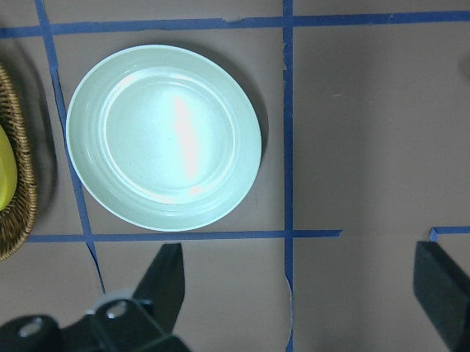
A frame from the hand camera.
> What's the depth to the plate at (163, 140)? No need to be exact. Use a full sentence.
The plate at (163, 140) has a depth from the camera of 16 inches.
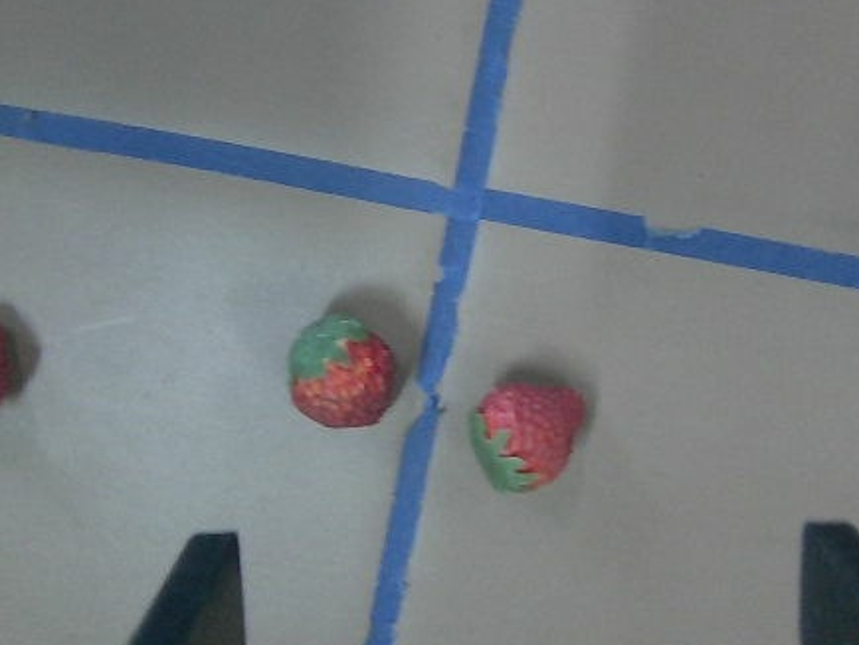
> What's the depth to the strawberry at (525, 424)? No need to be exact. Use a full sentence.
The strawberry at (525, 424) has a depth from the camera of 10 inches.
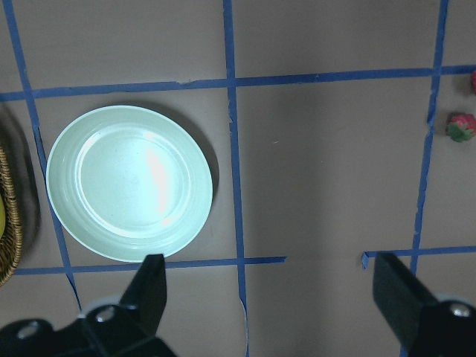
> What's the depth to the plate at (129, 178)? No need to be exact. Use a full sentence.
The plate at (129, 178) has a depth from the camera of 17 inches.
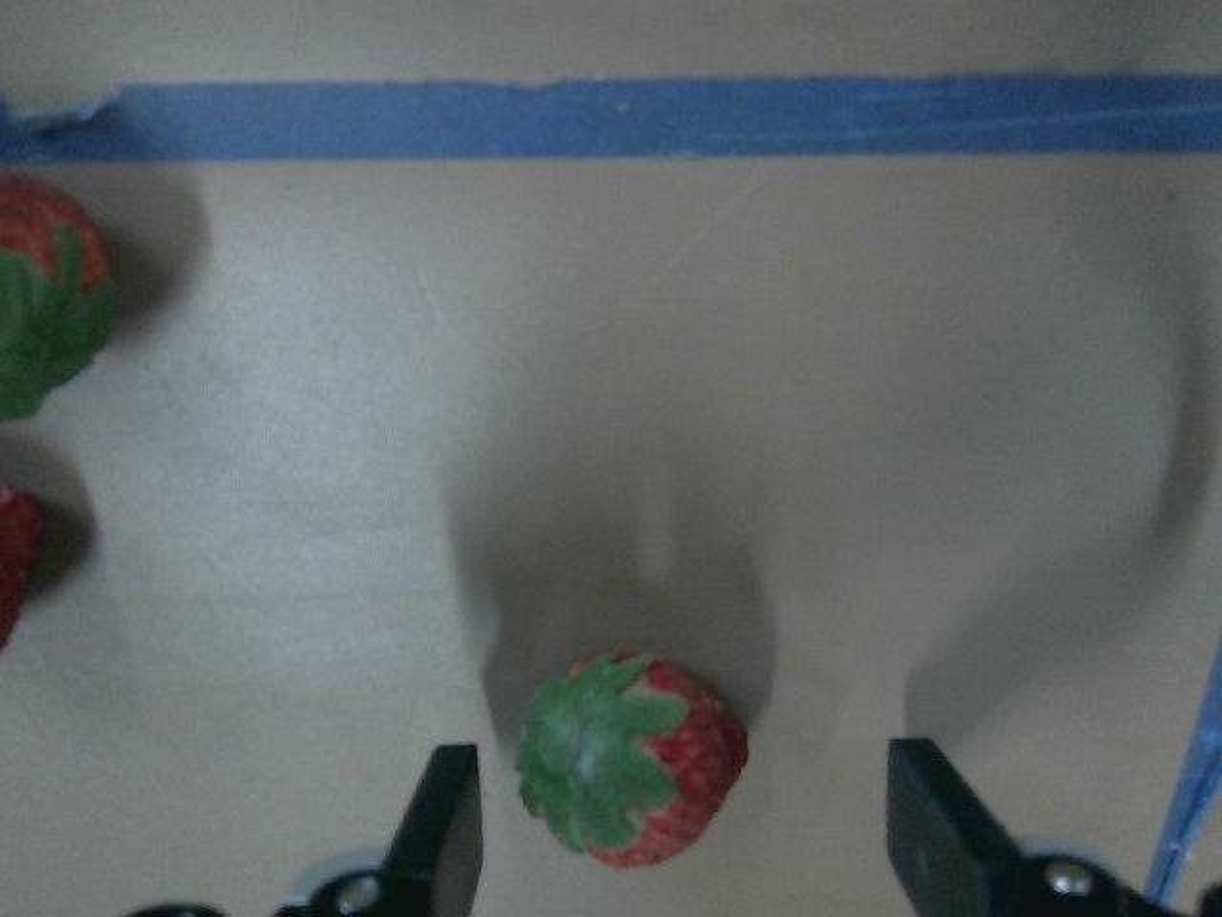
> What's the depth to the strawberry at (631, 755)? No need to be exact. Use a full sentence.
The strawberry at (631, 755) has a depth from the camera of 5 inches.
